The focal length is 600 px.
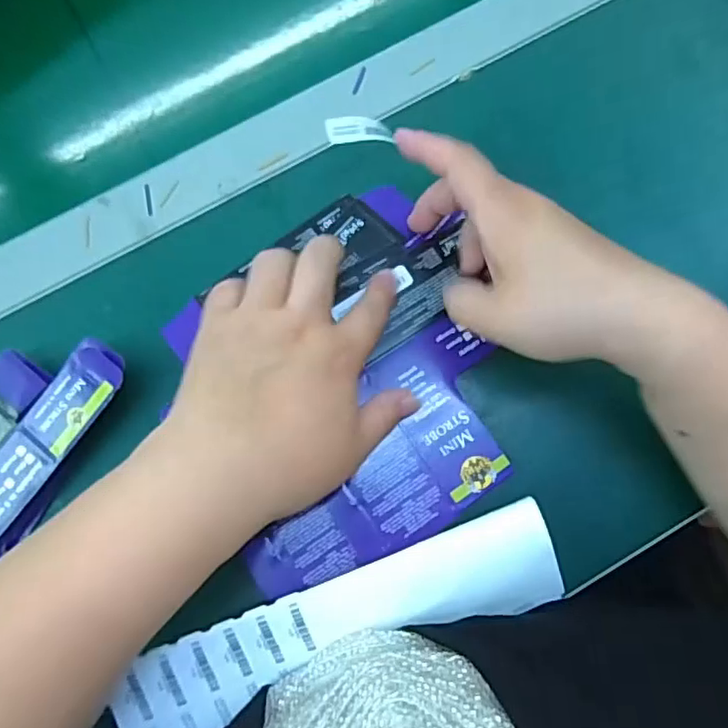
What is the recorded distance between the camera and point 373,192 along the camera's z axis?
364mm

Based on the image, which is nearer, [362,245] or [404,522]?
[404,522]

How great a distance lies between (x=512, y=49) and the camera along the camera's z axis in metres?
0.38

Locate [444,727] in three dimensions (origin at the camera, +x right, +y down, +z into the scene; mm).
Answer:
(28, 124, 203)

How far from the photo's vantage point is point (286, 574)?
31.4 cm

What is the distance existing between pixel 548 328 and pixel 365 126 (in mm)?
152

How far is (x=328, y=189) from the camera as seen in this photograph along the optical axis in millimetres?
367

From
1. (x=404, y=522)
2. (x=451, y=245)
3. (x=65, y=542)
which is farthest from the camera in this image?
(x=451, y=245)

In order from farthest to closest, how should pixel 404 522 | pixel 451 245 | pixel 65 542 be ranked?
pixel 451 245
pixel 404 522
pixel 65 542

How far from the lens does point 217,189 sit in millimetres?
375

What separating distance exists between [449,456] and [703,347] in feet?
0.45

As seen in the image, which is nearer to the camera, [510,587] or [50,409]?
[510,587]

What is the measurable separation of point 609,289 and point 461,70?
0.667 ft

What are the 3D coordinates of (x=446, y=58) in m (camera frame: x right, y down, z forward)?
(0.053, -0.195, 0.383)

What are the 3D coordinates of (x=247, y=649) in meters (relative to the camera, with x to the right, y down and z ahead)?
(-0.053, 0.132, 0.284)

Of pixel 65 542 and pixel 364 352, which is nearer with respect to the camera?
pixel 65 542

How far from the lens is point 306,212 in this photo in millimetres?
367

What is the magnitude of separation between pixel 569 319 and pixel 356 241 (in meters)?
0.15

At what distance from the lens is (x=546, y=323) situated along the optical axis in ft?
0.86

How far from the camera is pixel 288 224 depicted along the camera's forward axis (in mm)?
367

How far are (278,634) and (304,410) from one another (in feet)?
0.35

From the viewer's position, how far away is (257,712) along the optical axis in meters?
0.26

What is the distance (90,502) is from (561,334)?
0.680 ft
